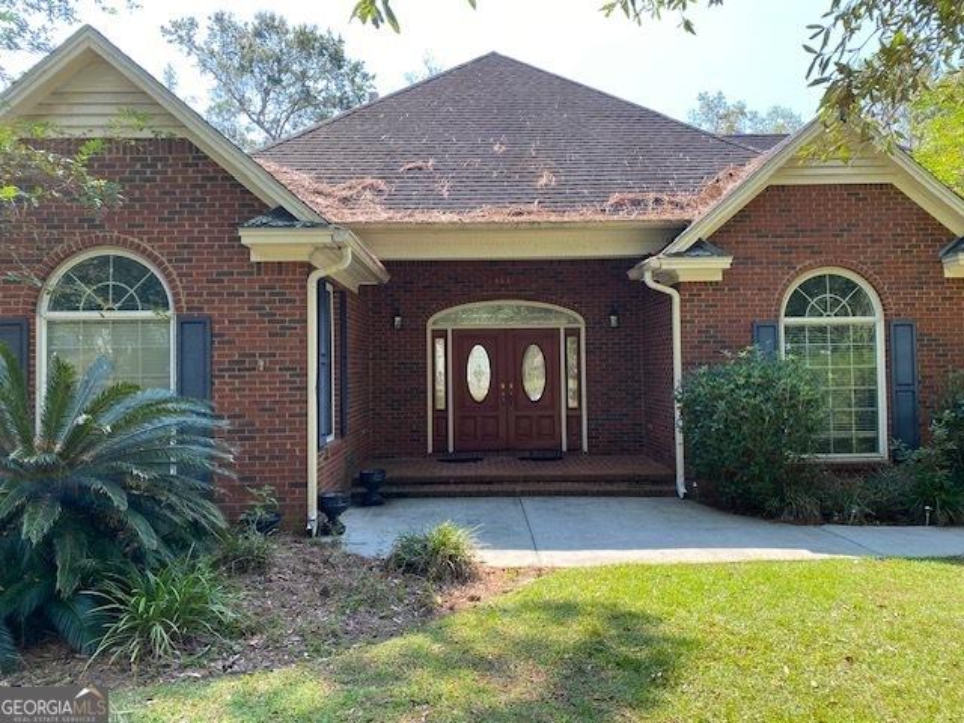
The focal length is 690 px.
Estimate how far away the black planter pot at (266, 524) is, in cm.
702.0
